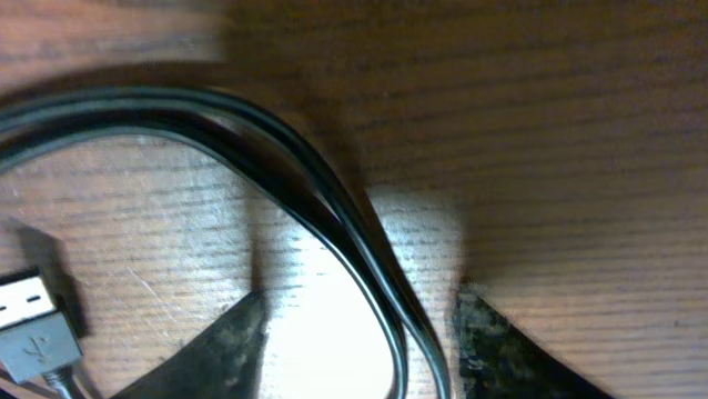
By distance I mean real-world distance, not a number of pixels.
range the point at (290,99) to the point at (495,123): 4.1cm
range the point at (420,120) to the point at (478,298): 4.7cm
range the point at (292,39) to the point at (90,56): 3.8cm
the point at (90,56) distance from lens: 6.6cm
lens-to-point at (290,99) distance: 7.0cm
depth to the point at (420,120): 7.2cm
